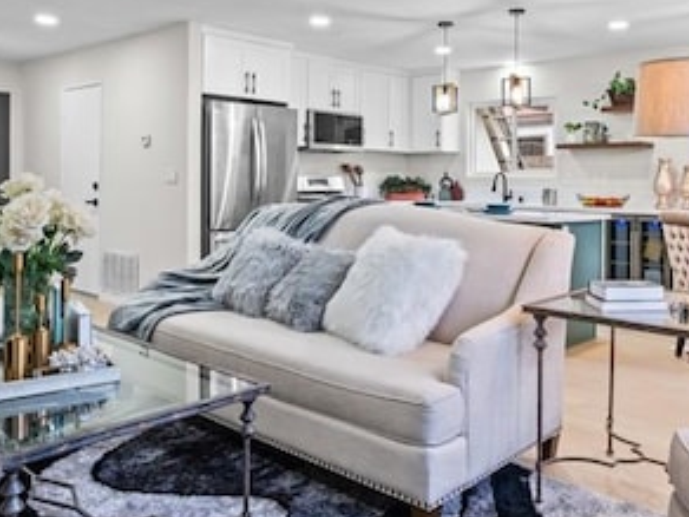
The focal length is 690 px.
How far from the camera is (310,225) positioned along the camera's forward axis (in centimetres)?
362

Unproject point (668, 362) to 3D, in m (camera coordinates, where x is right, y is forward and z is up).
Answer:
(1.99, 4.13, -0.62)

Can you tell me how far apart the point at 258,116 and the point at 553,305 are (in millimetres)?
4046

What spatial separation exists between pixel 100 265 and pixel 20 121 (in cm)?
214

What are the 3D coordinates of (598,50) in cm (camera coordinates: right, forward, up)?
(243, 617, 198)

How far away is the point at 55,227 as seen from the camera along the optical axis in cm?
225

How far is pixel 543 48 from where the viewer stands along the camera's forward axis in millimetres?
6110

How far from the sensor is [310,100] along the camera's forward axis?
6.79 metres

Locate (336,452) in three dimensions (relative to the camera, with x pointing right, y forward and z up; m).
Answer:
(-0.01, 2.48, -0.64)

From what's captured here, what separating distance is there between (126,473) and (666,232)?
11.2ft

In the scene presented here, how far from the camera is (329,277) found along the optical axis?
3.08 meters

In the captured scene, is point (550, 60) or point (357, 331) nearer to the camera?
point (357, 331)

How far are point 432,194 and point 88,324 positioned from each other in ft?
19.2

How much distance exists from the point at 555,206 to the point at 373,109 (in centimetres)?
221

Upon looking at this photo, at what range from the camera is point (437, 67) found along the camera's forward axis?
7.30 m

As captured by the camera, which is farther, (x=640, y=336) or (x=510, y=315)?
(x=640, y=336)

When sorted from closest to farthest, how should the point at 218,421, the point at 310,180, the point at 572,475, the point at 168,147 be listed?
the point at 572,475 → the point at 218,421 → the point at 168,147 → the point at 310,180

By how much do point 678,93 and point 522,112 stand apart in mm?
5128

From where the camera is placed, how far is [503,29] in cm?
535

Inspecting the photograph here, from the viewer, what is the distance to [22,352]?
2.26 meters

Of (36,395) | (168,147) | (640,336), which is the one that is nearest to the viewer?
(36,395)

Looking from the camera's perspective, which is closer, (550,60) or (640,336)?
(640,336)

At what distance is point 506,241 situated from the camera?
282 cm
